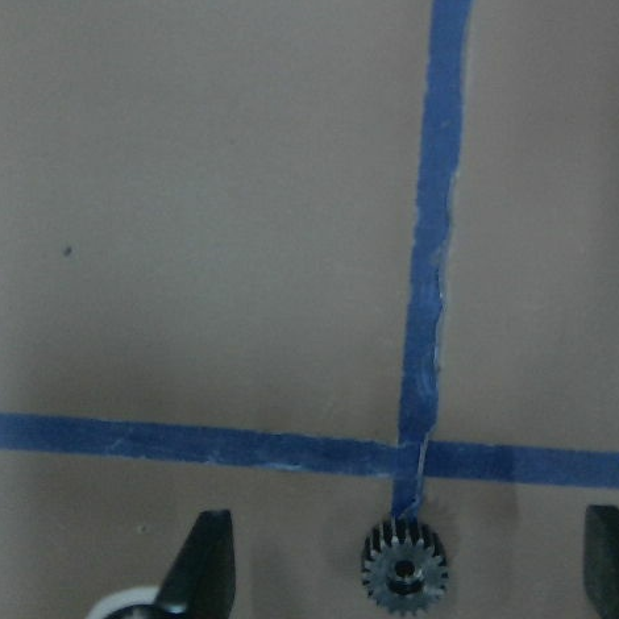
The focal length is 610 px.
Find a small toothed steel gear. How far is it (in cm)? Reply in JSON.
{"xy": [404, 565], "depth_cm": 15.6}
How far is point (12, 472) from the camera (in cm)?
16.2
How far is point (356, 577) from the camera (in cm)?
16.4
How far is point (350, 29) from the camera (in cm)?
14.9
